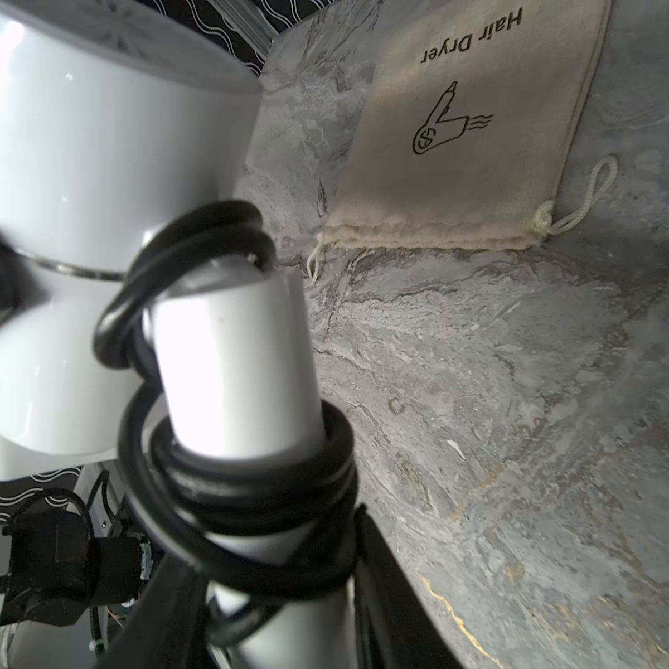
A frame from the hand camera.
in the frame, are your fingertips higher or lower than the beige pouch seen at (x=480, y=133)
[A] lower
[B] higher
[A]
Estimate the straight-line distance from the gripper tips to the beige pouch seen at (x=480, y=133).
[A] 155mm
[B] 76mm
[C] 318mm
[C]
